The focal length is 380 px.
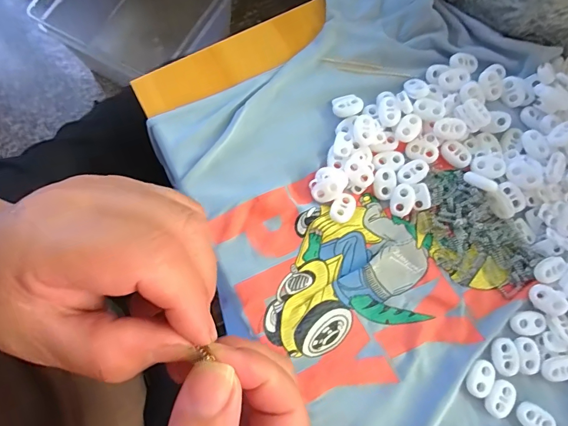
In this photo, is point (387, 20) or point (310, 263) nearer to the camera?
point (310, 263)

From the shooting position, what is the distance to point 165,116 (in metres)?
0.277

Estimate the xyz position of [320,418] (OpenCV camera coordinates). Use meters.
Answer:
(0.022, 0.125, 0.232)

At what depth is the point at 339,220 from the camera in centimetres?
25.6

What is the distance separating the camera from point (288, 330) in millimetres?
243

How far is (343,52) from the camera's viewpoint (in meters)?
0.292

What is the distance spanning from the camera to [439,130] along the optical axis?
0.268 meters

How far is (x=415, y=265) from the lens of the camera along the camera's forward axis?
0.843ft

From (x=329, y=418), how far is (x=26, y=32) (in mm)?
1159

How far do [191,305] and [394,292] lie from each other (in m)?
0.163

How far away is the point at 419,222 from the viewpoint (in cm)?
26.2

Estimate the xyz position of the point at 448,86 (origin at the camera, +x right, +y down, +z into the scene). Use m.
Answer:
(0.121, -0.093, 0.280)

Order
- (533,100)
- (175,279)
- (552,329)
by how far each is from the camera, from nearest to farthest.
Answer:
1. (175,279)
2. (552,329)
3. (533,100)

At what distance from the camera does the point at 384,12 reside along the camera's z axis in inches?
11.71

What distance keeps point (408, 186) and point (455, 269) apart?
0.063 meters

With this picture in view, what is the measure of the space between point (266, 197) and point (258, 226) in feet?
0.068

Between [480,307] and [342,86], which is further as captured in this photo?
[342,86]

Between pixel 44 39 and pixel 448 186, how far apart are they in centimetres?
102.2

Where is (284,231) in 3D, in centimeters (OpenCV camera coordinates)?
(0.0, 1.3, 26.1)

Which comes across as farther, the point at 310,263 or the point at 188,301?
the point at 310,263

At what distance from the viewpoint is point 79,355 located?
12.9 centimetres

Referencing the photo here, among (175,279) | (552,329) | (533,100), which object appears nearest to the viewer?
(175,279)

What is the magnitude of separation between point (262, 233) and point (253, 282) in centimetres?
3.3
